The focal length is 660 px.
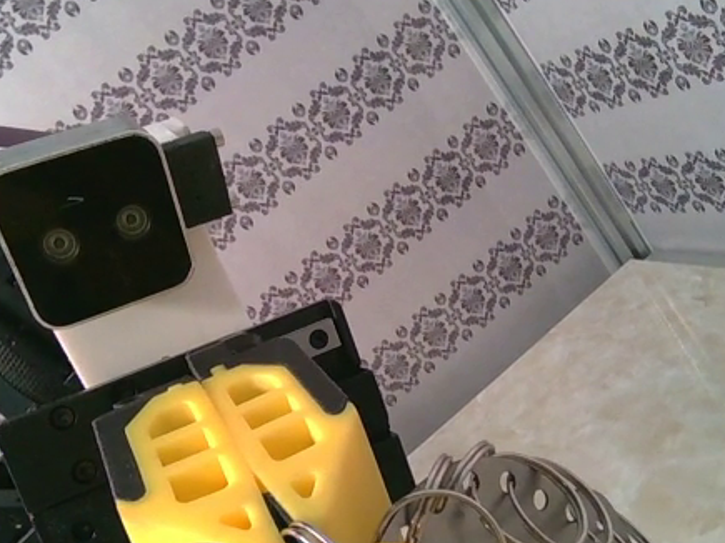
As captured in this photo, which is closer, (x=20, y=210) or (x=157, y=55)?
(x=20, y=210)

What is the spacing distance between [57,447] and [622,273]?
71.9cm

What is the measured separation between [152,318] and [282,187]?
554 millimetres

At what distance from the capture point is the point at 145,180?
162 millimetres

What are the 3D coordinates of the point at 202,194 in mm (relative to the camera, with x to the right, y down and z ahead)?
(-42, -20, 173)

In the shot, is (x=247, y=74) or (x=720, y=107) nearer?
(x=720, y=107)

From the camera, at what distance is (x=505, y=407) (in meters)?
0.692

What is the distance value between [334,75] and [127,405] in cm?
62.8

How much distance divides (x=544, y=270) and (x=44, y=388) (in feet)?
2.232

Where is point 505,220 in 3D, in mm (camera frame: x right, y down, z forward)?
(166, -58, 798)

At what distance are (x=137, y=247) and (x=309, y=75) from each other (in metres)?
0.587

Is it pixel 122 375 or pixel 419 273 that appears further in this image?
pixel 419 273

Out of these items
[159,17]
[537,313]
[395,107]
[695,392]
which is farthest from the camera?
[537,313]

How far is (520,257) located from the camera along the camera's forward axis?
0.807 m

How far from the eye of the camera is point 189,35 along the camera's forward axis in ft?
2.223

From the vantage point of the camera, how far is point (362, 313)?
0.757 metres

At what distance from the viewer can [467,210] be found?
78.4 cm

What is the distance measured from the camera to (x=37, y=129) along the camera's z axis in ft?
2.100

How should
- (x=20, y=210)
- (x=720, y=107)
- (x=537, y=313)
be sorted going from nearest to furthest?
(x=20, y=210) → (x=720, y=107) → (x=537, y=313)

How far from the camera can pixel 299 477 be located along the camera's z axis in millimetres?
116

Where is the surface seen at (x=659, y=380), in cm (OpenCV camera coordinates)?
(25.3, 9.4, 58.1)

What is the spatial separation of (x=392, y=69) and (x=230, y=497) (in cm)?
68.4

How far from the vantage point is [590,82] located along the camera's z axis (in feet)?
2.321
